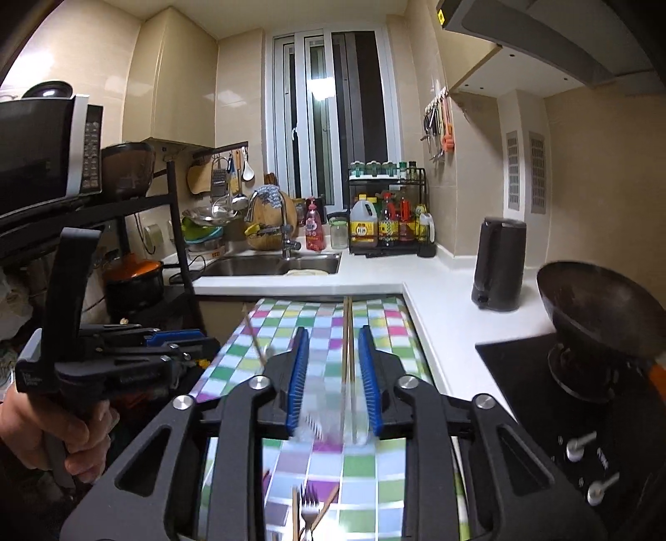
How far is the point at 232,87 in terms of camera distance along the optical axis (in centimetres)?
116.2

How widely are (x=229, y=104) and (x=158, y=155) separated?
521mm

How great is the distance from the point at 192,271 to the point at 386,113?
1333mm

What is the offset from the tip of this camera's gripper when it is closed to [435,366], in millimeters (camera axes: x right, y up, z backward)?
(198, -144, -313)

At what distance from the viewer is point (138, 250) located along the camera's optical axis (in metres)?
0.929

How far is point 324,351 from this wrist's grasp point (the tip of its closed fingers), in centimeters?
48.8

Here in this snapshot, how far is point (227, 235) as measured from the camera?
1428 mm

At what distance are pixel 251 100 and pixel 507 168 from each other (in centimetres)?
137.6

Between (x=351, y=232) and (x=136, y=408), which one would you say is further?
(x=351, y=232)

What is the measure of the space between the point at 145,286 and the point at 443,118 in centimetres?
125.8

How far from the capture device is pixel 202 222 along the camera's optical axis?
45.78 inches

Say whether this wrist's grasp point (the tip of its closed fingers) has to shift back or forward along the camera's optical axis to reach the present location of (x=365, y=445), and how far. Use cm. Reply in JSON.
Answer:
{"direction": "forward", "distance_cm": 20.7}

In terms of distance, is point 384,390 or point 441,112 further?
point 441,112

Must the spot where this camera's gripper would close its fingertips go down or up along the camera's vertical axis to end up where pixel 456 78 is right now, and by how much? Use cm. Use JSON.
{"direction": "up", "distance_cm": 68.7}

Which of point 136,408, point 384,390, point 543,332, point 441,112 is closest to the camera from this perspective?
point 384,390

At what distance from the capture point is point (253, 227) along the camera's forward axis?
1.189 meters

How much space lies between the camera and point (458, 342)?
19.50 inches

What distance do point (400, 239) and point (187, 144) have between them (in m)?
1.212

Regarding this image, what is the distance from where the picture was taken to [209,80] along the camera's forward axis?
3.507ft

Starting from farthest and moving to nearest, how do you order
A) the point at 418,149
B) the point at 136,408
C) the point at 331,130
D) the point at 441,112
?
the point at 331,130 → the point at 418,149 → the point at 441,112 → the point at 136,408

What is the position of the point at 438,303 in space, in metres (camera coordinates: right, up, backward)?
(0.303, -0.086, -0.683)

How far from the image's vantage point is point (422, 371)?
495 mm

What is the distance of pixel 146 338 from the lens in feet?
0.579

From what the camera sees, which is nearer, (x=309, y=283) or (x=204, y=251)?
(x=309, y=283)

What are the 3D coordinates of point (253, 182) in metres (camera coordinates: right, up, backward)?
(-0.450, 0.519, -1.347)

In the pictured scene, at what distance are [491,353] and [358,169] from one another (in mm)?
1011

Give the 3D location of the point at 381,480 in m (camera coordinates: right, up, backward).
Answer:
(0.069, -0.295, -0.269)
